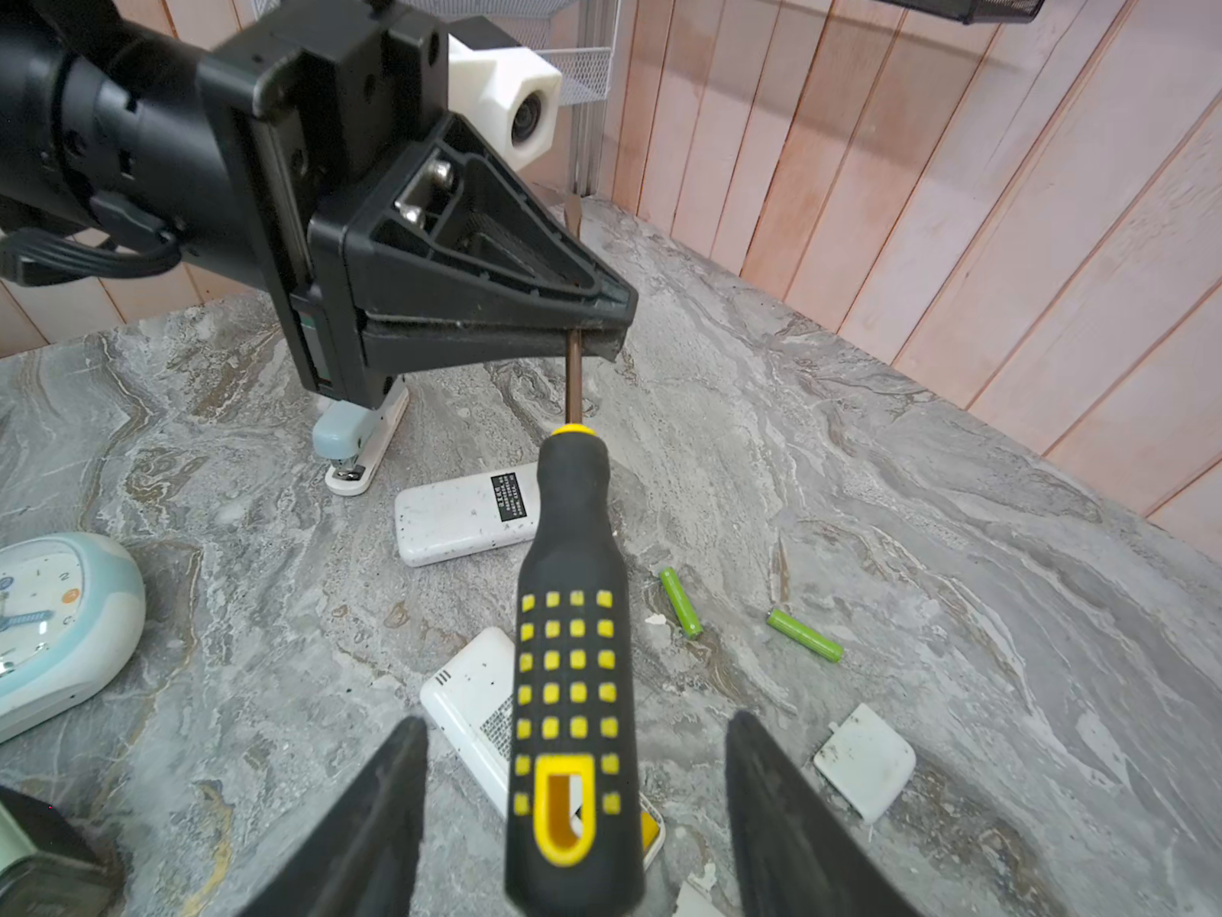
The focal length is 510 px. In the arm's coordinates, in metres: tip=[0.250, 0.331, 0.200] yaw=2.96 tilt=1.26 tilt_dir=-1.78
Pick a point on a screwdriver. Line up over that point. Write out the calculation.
Screwdriver: pixel (573, 870)
Spot straight below the gripper: (568, 741)
Gap right in the image ~ 0.001 m
Gap up in the image ~ -0.017 m
Image right, in the arm's axes = (cos(yaw), sin(yaw)) = (cos(2.96), sin(2.96)) = (-0.984, 0.181)
Image up, in the arm's axes = (-sin(yaw), cos(yaw)) = (-0.181, -0.984)
Move = gap right * image right + gap up * image up = 0.001 * (-0.984, 0.181) + (-0.017) * (-0.181, -0.984) = (0.002, 0.017) m
Target = tip + move = (0.250, 0.331) + (0.002, 0.017) = (0.252, 0.348) m
Length of the move = sqrt(0.002**2 + 0.017**2) = 0.017 m
Lined up already (within 0.02 m)? 0.017 < 0.02, so yes
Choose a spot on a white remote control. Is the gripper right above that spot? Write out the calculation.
White remote control: pixel (460, 517)
Spot straight below the gripper: (568, 741)
Gap right in the image ~ -0.059 m
Gap up in the image ~ 0.177 m
Image right, in the arm's axes = (cos(yaw), sin(yaw)) = (cos(2.96), sin(2.96)) = (-0.984, 0.181)
Image up, in the arm's axes = (-sin(yaw), cos(yaw)) = (-0.181, -0.984)
Move = gap right * image right + gap up * image up = -0.059 * (-0.984, 0.181) + 0.177 * (-0.181, -0.984) = (0.026, -0.185) m
Target = tip + move = (0.250, 0.331) + (0.026, -0.185) = (0.276, 0.146) m
Length of the move = sqrt(0.026**2 + (-0.185)**2) = 0.187 m
Lined up (within 0.02 m)? 0.187 >= 0.02, so no
